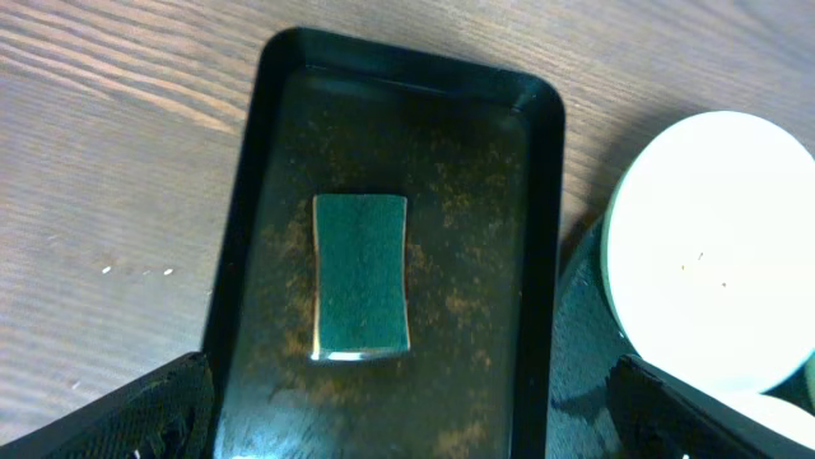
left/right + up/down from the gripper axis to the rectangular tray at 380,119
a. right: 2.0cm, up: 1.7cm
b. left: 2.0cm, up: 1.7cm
b.
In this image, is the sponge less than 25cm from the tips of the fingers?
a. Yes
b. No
a.
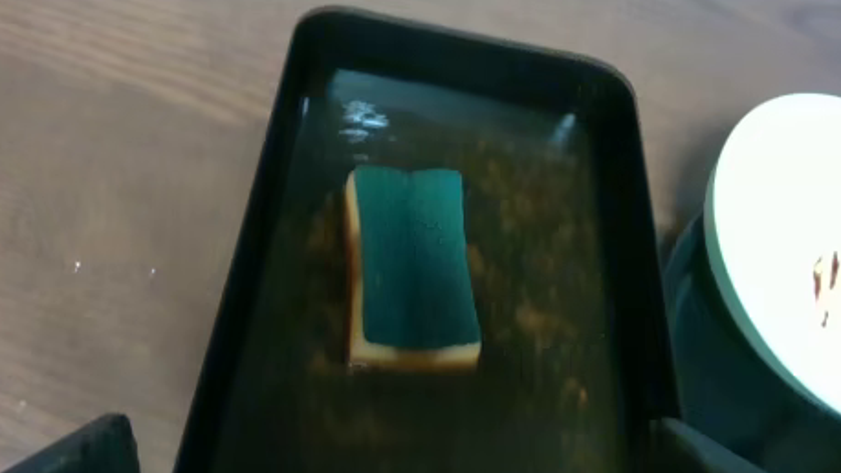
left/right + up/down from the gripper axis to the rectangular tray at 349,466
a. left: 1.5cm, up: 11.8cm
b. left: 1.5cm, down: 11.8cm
b.
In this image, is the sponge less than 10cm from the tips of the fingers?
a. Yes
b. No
b.
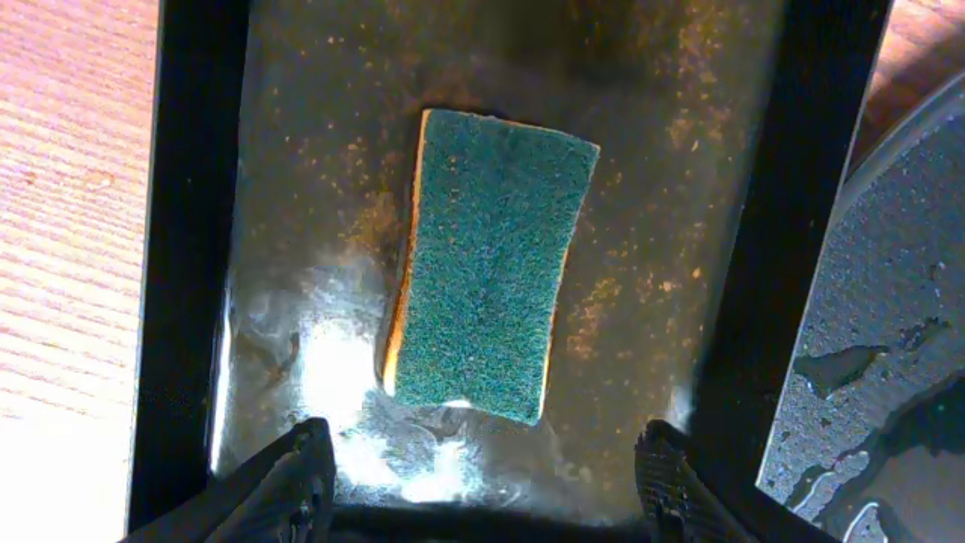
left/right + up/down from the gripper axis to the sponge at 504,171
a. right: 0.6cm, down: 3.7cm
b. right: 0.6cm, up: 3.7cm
b.
